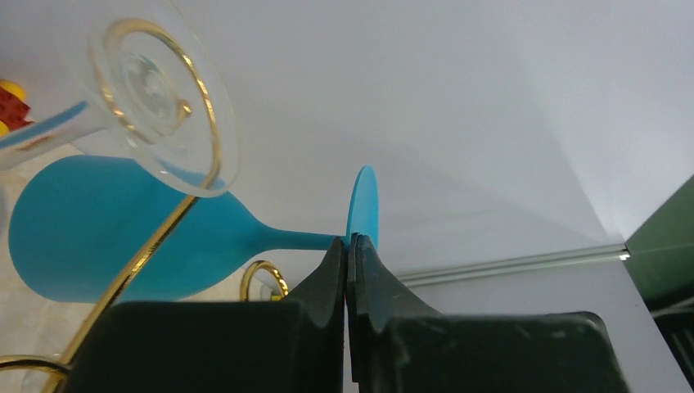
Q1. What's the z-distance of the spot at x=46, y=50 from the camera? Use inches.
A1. 14in

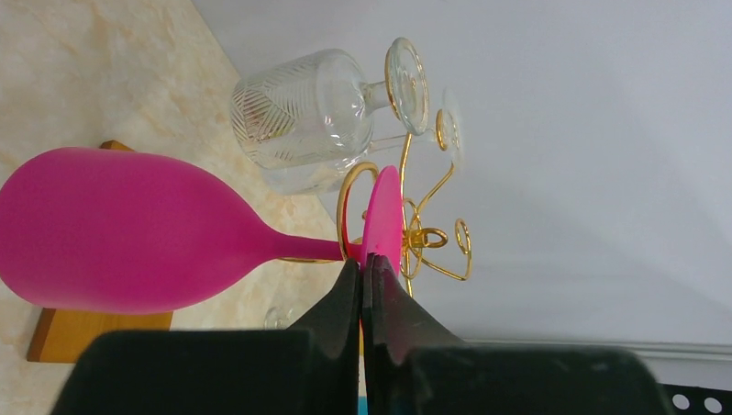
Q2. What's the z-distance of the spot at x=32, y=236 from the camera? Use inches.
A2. 5in

